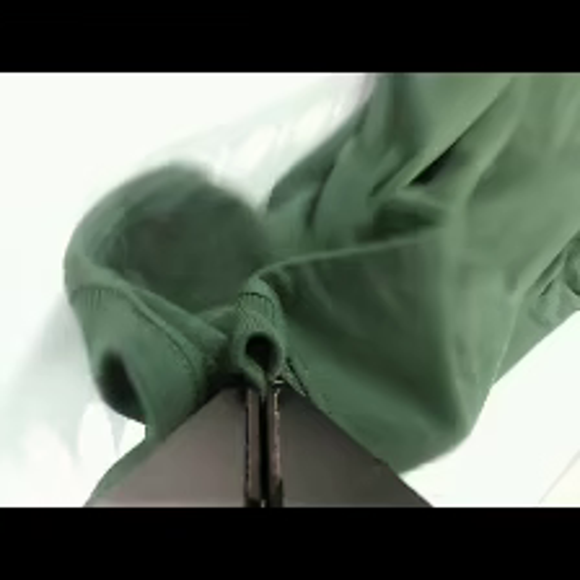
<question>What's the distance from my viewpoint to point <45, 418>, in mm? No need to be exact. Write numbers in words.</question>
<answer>Two hundred twenty-two millimetres.</answer>
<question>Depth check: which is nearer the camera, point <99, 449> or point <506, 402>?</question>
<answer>Point <99, 449>.</answer>
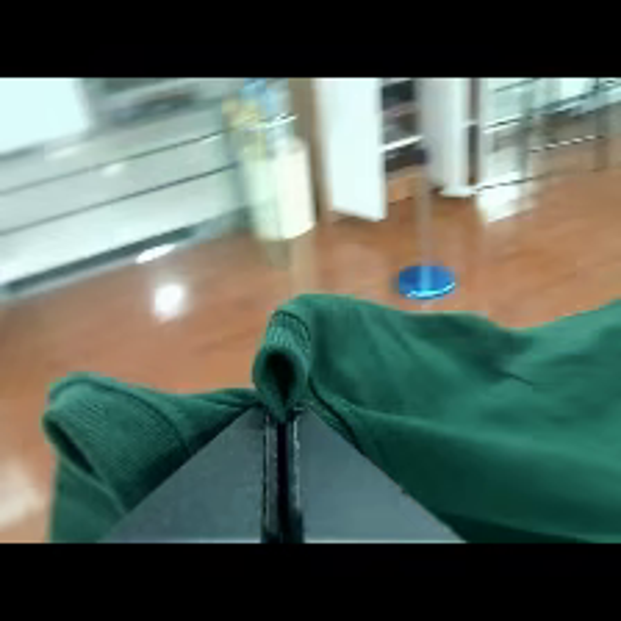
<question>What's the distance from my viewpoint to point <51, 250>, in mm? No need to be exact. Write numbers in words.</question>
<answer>Three thousand sixty-six millimetres.</answer>
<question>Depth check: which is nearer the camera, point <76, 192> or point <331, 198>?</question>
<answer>Point <76, 192>.</answer>
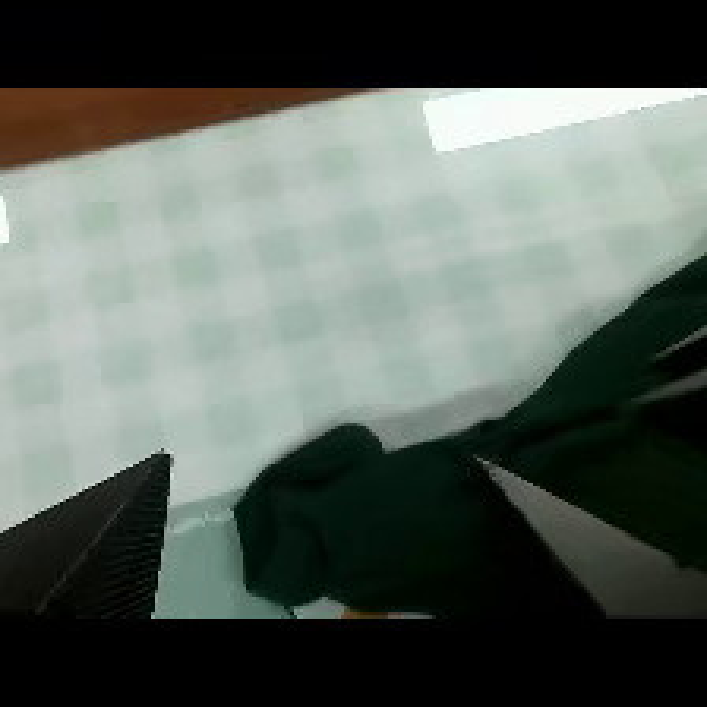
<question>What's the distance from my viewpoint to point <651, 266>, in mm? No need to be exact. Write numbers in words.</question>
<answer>Six hundred ninety-three millimetres.</answer>
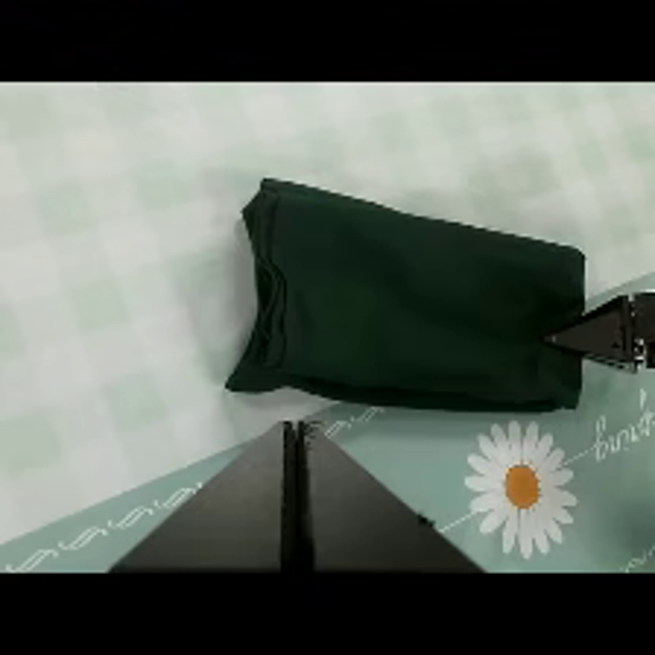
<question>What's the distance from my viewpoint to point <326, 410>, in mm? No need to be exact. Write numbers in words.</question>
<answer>Five hundred seventy-three millimetres.</answer>
